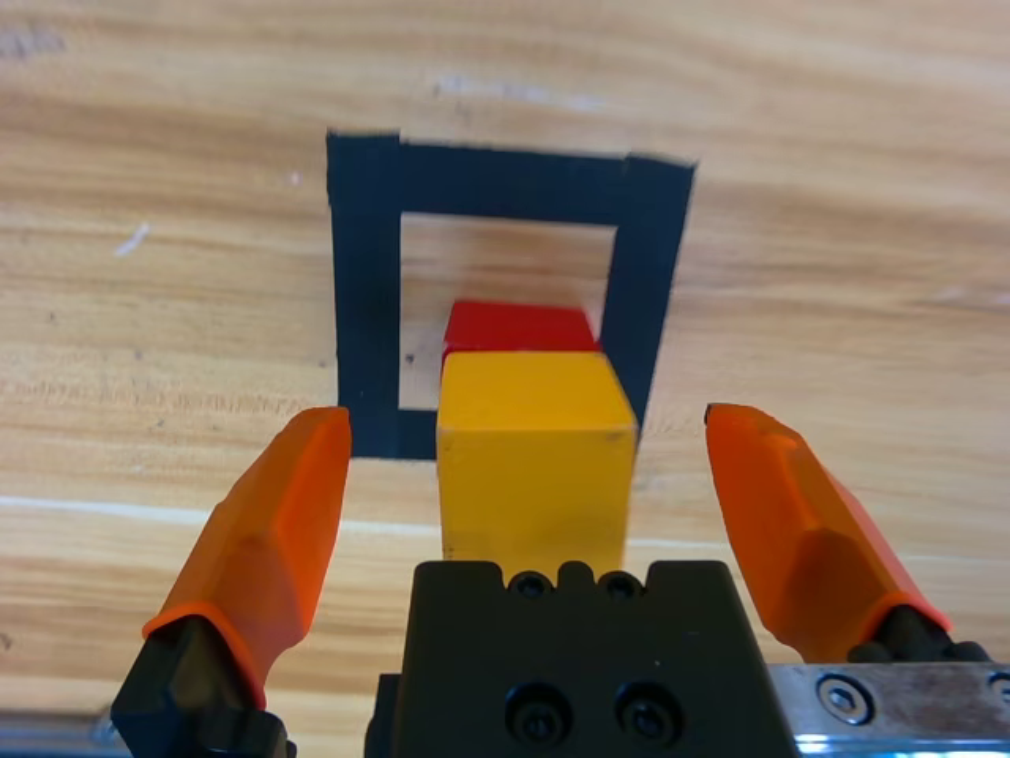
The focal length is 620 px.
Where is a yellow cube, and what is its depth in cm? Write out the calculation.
Location: (535, 458)
Endpoints: (437, 466), (633, 466)
Span in pixels = 633 - 437 = 196 px
Real span ~ 3.7 cm
Depth = focal length * real span / span in pixels = 620 * 3.7 / 196 = 11.7 cm
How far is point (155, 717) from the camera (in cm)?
7.3
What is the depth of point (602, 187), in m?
0.17
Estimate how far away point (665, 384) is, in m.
0.20
